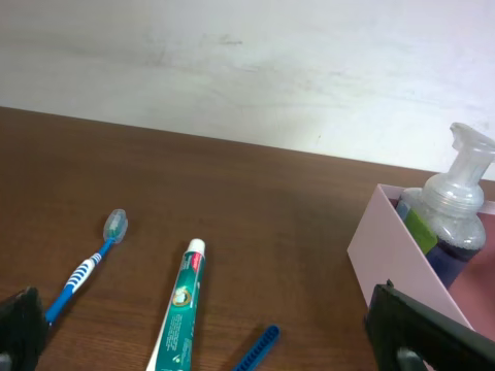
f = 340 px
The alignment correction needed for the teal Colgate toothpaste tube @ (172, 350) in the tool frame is 3 centimeters to the left and 14 centimeters down.
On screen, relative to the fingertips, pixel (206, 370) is lower.
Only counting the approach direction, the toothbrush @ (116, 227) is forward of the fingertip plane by 22 centimeters.
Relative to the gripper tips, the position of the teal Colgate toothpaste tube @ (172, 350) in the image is lower.
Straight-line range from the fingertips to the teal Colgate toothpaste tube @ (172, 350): 17 centimeters.
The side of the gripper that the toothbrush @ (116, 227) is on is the left.
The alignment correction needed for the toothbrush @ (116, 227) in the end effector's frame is 10 centimeters to the left and 12 centimeters down.
